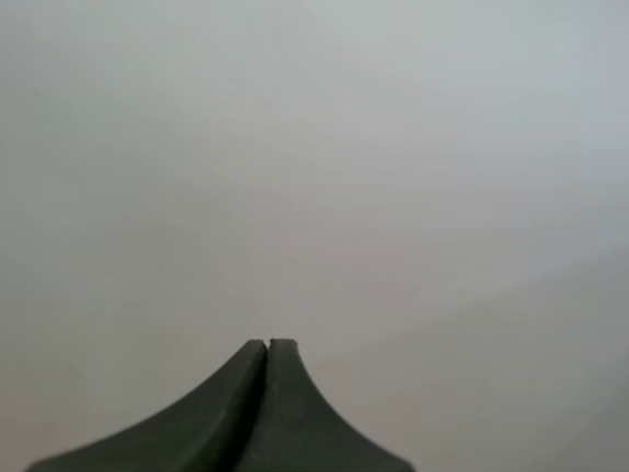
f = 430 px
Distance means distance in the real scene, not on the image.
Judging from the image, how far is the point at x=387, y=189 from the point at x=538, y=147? 13.9 centimetres
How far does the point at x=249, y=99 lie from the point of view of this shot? 38.1 centimetres
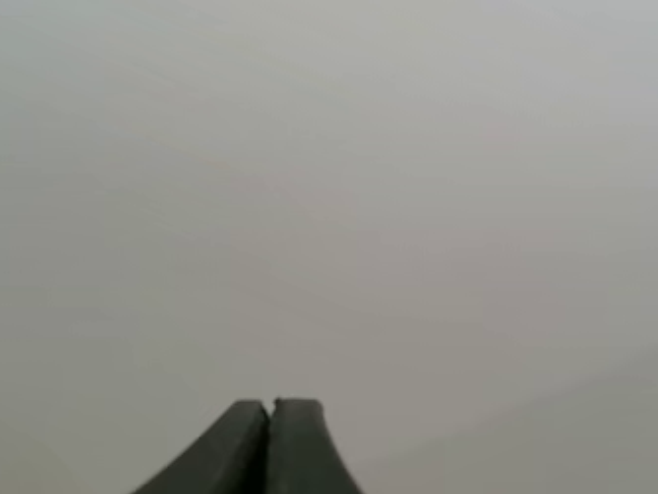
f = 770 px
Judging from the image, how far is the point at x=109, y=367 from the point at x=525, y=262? 26.4 centimetres
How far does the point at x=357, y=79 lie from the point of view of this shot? 41.8 centimetres
